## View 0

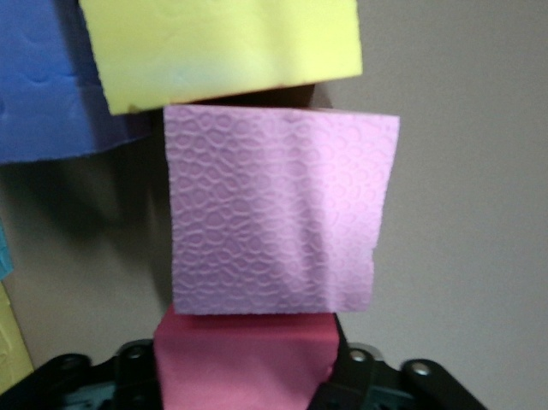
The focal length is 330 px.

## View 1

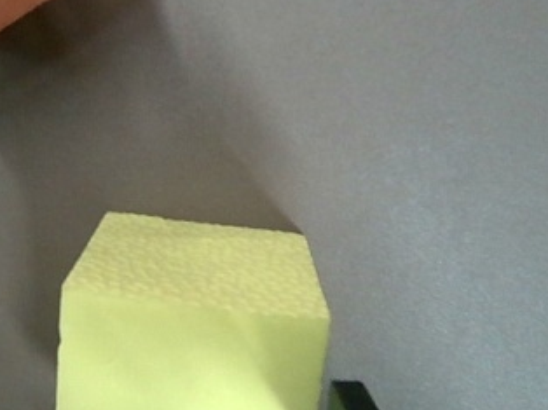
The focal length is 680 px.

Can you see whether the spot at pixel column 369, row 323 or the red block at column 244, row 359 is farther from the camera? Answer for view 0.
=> spot at pixel column 369, row 323
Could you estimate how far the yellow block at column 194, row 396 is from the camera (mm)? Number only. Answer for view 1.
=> 151
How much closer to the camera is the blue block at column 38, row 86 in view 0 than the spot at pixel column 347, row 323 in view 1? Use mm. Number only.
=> 135
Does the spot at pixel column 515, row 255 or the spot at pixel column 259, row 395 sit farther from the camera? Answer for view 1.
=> spot at pixel column 515, row 255
